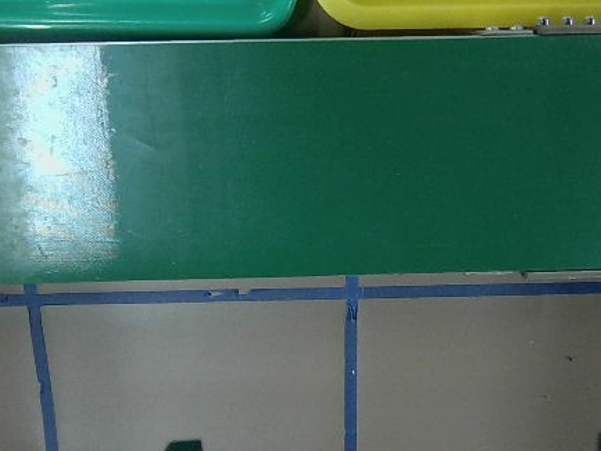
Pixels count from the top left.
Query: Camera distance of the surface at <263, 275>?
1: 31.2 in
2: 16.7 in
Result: 2
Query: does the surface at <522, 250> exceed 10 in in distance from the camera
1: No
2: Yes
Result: 2
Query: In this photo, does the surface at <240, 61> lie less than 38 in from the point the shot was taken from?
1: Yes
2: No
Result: 1
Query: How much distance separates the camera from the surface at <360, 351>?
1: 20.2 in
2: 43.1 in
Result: 1
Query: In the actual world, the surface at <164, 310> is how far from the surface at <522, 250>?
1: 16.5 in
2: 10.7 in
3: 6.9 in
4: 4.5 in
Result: 2
